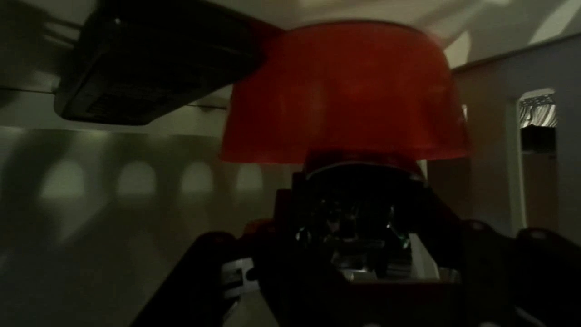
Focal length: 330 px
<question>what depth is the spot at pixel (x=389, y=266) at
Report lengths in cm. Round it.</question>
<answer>15cm</answer>
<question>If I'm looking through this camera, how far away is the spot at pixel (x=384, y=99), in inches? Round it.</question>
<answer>5in</answer>
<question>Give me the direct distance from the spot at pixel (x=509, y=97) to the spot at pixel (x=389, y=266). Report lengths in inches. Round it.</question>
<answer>4in</answer>
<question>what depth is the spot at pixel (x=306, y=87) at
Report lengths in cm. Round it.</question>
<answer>12cm</answer>
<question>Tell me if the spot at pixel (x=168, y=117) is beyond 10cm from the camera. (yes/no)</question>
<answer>Yes</answer>
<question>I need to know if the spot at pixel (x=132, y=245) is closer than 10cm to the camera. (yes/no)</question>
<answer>No</answer>
